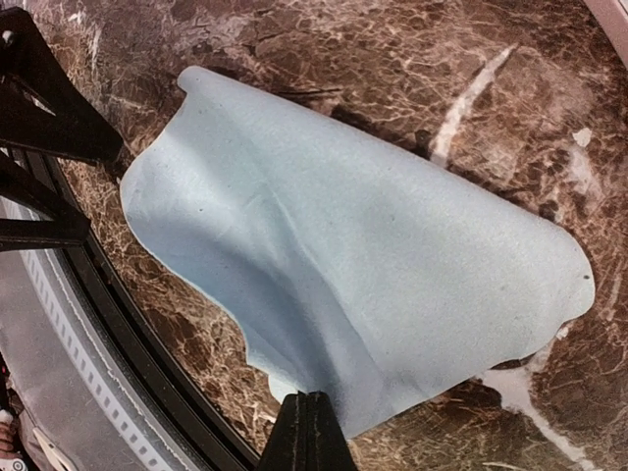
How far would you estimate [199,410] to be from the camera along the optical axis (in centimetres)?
14.9

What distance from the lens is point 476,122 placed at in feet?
0.259

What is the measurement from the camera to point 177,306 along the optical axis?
14.1 cm

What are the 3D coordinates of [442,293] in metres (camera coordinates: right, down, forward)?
(0.039, 0.016, 0.088)

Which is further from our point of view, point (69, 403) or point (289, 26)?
point (69, 403)

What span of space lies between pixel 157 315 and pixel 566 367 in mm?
167

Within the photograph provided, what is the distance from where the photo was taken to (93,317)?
18.2cm

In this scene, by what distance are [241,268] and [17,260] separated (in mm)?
286

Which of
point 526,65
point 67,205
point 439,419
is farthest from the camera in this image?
point 67,205

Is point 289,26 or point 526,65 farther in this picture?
point 289,26

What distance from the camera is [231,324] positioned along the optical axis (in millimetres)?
127

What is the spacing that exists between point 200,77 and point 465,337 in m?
0.123

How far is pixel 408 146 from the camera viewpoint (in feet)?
0.290

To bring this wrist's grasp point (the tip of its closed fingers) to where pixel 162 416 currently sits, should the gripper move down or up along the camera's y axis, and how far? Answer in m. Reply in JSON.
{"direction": "down", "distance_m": 0.053}

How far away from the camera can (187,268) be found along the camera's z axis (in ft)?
0.428

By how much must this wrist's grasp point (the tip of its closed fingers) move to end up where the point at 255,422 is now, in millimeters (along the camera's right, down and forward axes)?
(-22, 30, 38)

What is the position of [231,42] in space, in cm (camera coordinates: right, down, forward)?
(-2.7, -7.1, 10.8)

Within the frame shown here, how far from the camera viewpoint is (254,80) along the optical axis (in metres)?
0.106

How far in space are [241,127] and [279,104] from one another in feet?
0.053

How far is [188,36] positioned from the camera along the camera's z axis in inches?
4.58

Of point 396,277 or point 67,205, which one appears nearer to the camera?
point 396,277

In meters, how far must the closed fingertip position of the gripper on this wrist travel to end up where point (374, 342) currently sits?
0.029

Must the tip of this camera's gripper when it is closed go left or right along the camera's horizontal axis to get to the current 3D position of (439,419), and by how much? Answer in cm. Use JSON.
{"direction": "right", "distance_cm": 4.5}

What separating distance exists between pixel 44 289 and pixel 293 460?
25.9 cm

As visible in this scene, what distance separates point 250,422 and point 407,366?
0.080 m

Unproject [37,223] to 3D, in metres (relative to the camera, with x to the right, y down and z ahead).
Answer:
(-0.111, -0.005, 0.109)

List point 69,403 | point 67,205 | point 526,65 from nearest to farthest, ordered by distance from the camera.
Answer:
1. point 526,65
2. point 67,205
3. point 69,403
